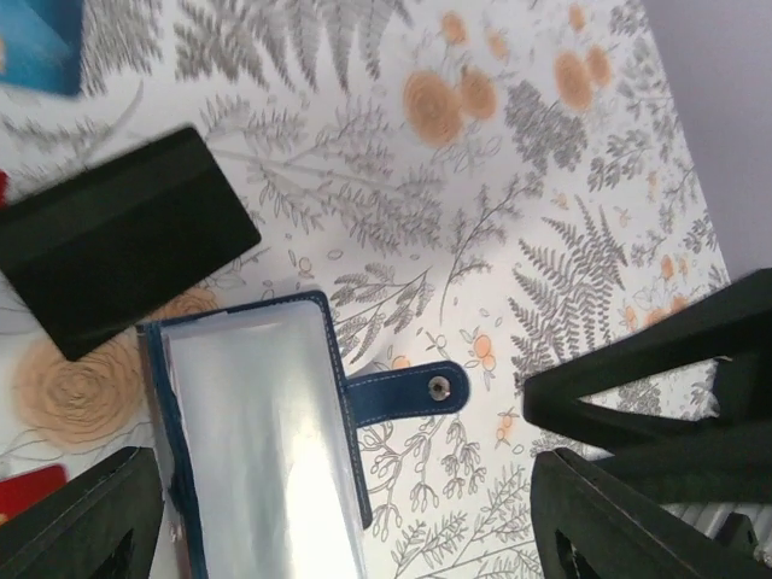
Prompt: Would a person carrying the black card at <124, 234> over to the blue VIP credit card at <7, 41> have to move it toward the right or the left side of the photo?
Response: left

Prompt: Relative to the photo, should the black card at <124, 234> be pushed down or up so it arrives at the blue VIP credit card at <7, 41>?
Response: up

